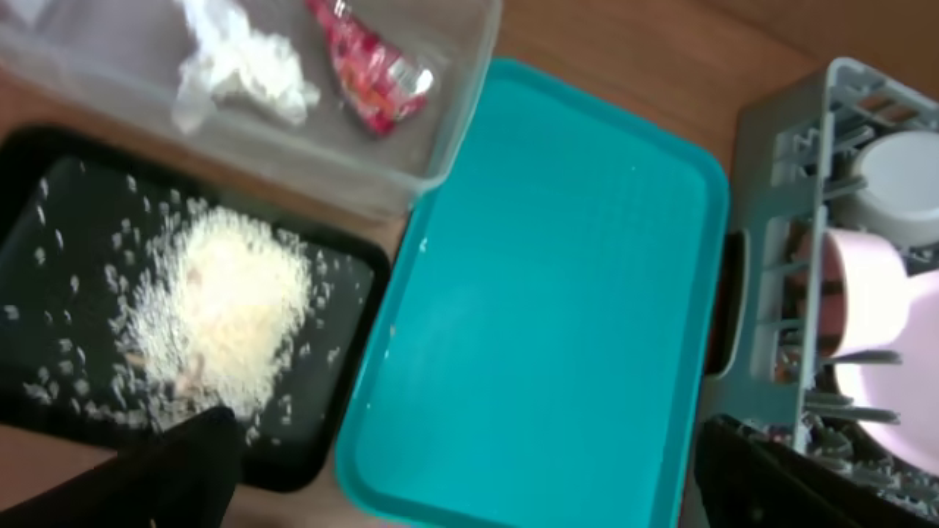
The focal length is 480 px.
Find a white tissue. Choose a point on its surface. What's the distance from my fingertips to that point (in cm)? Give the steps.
Where the fingertips would meet: pixel (465, 434), depth ~ 9.5 cm
White tissue: pixel (242, 63), depth ~ 35.4 cm
Ahead = object depth - fingertip depth = 35.4 - 9.5 = 25.9 cm
Right of the fingertips ~ -16.9 cm
Down from the fingertips ~ -18.5 cm
Distance = sqrt(ahead**2 + right**2 + down**2) = sqrt(25.9**2 + (-16.9)**2 + (-18.5)**2) = 36.0 cm
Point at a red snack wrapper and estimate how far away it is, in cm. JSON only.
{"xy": [386, 82], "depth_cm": 40.5}
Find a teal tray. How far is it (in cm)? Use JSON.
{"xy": [520, 415], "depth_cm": 41.0}
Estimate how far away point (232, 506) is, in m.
0.34
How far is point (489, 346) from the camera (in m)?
0.41
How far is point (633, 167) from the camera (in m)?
0.49
